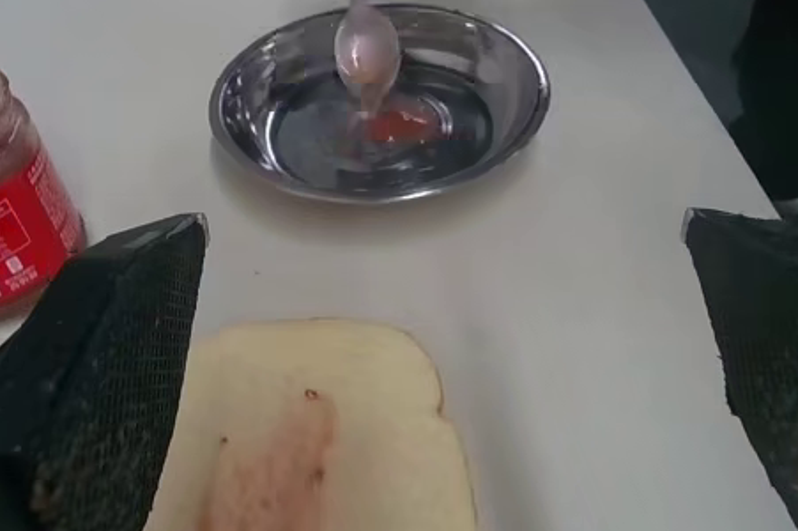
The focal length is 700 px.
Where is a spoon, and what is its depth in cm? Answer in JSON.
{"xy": [367, 48], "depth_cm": 29.1}
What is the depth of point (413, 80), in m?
0.318
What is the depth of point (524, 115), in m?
0.272
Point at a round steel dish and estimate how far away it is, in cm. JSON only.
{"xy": [280, 110], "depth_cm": 30.6}
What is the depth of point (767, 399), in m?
0.080
